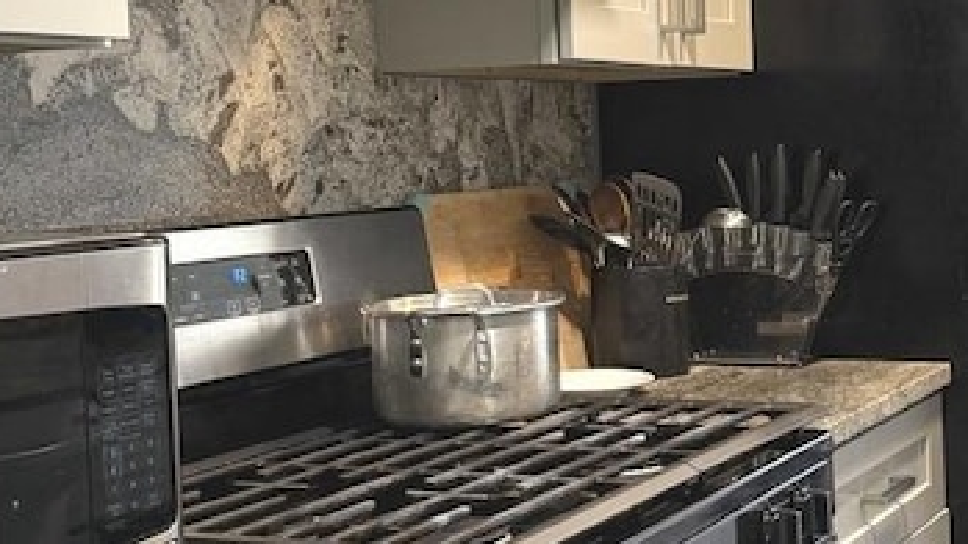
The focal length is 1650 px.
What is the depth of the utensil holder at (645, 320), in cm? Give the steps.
Edges: (655, 264), (655, 376)
True span ≈ 17.2 cm
Apparent span = 376 - 264 = 112 px
Distance = focal length * true span / apparent span = 1650 * 17.2 / 112 = 253.4 cm
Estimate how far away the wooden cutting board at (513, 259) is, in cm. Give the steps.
Edges: (418, 203), (587, 363)
True span ≈ 35.9 cm
Apparent span = sqrt((587 - 418)^2 + (363 - 203)^2) = 233 px
Distance = focal length * true span / apparent span = 1650 * 35.9 / 233 = 254.2 cm
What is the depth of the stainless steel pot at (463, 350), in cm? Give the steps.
Edges: (369, 355), (561, 355)
True span ≈ 23.0 cm
Apparent span = 561 - 369 = 192 px
Distance = focal length * true span / apparent span = 1650 * 23.0 / 192 = 197.7 cm
